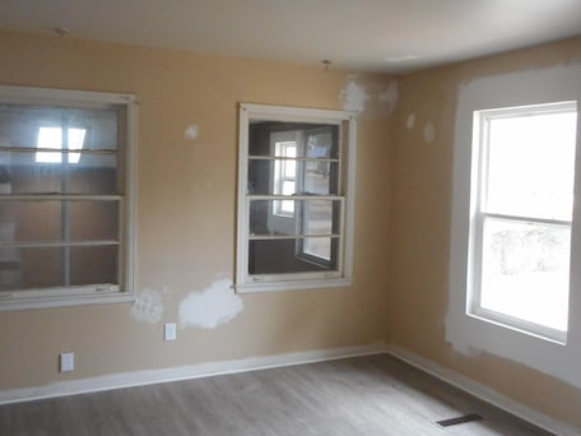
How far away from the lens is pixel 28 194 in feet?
13.5

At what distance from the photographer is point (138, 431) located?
3704 mm

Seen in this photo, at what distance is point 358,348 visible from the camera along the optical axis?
17.4 ft

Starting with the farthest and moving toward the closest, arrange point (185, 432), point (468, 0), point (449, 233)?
point (449, 233) > point (185, 432) > point (468, 0)

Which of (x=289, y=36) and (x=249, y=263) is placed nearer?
(x=289, y=36)

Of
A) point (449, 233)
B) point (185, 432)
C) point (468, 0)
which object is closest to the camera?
point (468, 0)

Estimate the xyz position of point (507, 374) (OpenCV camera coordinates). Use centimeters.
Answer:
(151, 108, 412)

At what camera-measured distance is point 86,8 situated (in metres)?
3.30

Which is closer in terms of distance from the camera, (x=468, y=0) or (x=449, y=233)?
(x=468, y=0)

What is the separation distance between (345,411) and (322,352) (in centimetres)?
108

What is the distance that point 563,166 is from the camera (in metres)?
3.77

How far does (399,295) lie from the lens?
17.3 ft

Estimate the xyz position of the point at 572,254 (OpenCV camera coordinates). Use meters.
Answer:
(1.73, 0.22, 3.61)

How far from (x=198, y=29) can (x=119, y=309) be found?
2.07 metres

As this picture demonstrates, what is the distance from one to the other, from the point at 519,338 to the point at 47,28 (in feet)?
12.2

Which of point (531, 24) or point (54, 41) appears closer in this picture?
point (531, 24)

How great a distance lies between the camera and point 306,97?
490 cm

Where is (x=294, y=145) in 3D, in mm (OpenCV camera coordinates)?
(39, -611, 5017)

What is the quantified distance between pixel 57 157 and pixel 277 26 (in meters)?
1.84

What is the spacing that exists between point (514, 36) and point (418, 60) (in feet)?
3.18

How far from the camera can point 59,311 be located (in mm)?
4208

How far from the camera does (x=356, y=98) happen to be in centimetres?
511

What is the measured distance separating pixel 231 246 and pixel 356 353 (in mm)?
1542
